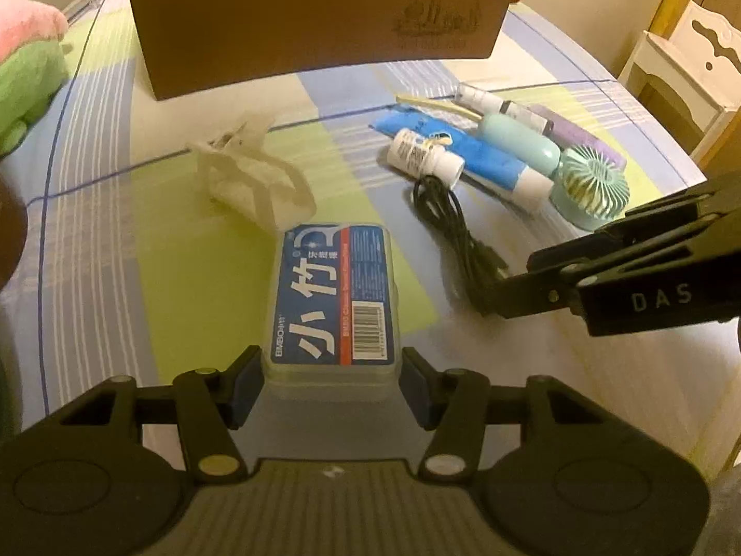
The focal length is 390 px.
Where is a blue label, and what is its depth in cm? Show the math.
Pixel: (333, 305)
Edge pixels: (276, 295), (391, 299)
Apparent size = √((391 − 276)² + (299 − 295)²) = 115 px
Physical size ≈ 4.5 cm
Distance = focal length × physical size / apparent size = 390 × 4.5 / 115 = 15.3 cm
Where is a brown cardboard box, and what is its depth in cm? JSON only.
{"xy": [317, 19], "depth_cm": 26.7}
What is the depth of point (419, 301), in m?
0.206
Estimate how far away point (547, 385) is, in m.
0.083
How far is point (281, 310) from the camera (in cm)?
14.9
